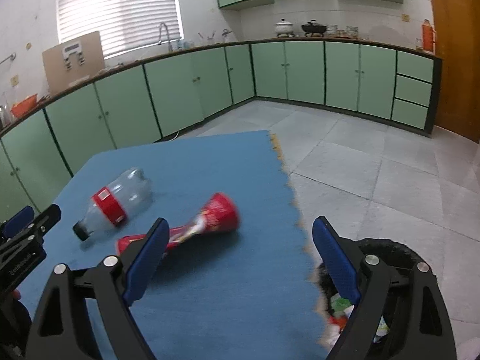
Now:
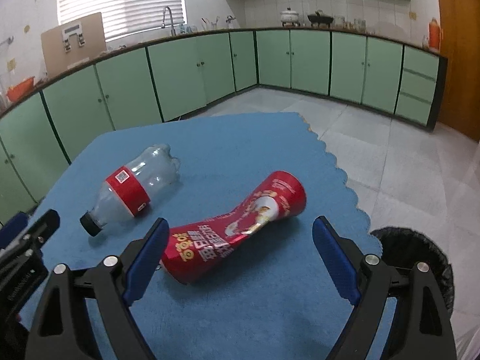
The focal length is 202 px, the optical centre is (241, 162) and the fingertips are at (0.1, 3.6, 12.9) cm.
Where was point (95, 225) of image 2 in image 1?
[84, 233]
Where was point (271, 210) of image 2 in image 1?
[197, 225]
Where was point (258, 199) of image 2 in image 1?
[196, 215]
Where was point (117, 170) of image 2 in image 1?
[100, 190]
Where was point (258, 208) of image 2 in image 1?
[190, 223]
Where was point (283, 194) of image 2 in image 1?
[214, 212]
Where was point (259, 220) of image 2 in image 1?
[187, 233]
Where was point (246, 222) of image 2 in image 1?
[181, 233]
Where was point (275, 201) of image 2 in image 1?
[204, 218]
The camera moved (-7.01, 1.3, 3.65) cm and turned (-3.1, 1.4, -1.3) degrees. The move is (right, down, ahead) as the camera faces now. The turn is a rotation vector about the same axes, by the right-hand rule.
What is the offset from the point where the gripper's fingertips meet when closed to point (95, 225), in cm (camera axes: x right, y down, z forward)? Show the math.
Match in image 1: (84, 233)
Lens distortion: too large to triangulate
Depth by eye ≈ 18.0 cm
Right of the camera ≈ -16.9 cm
Down from the camera ≈ 7.2 cm
From the fingertips = (right, down, depth) − fingertips = (-16.9, 7.2, 18.0) − (0.1, 3.6, 12.9) = (-17.0, 3.6, 5.1) cm
Between the fingers? no
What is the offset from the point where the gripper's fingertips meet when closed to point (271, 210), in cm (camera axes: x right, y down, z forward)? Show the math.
Match in image 1: (197, 225)
Lens distortion: small
With the camera's turn undone = (197, 225) rotated by (3.1, -1.4, 1.3) degrees = (191, 212)
Shift in x = 191 − 271 = -80 px
Pixels from centre = 191 − 241 = -50 px
Depth = (focal length × move right − pixels from centre × move ahead) / shift = (202 × (-7.01) − (-50) × 3.65) / (-80) = (-1416.02 − (-182.5)) / (-80) = -1233.52 / (-80) = 15.4 cm
Right of the camera = (x − centre x) × depth / focal length = (271 − 241) × 15.4 / 202 = 2.3 cm
Down from the camera = (y − centre y) × depth / focal length = (210 − 162) × 15.4 / 202 = 3.7 cm
From the fingertips = (right, down, depth) − fingertips = (2.3, 3.7, 15.4) − (0.1, 3.6, 12.9) = (2.2, 0.1, 2.5) cm
Between the fingers? no
